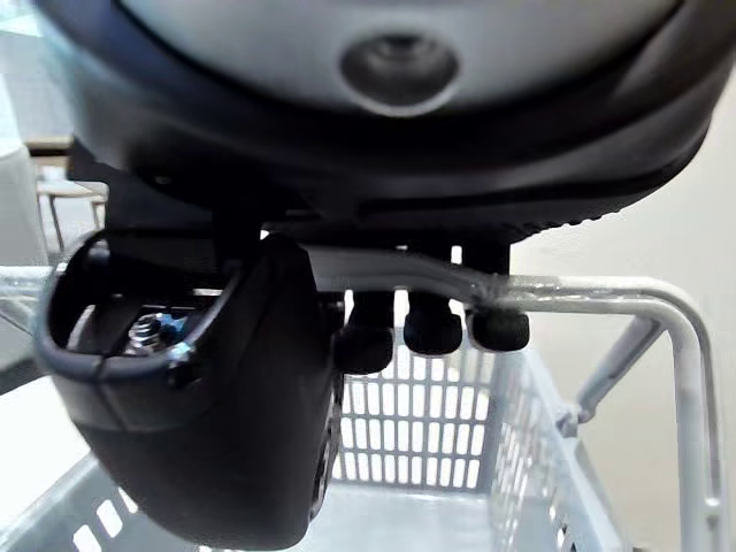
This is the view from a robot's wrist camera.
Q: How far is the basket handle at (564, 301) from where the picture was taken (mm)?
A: 103 millimeters
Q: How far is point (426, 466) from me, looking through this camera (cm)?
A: 31.4 centimeters
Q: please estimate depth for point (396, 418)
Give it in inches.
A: 13.3 inches
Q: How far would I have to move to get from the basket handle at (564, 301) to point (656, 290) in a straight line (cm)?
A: 3.4 centimeters
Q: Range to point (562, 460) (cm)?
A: 18.3 centimeters
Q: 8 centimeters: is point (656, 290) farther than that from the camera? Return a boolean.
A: True
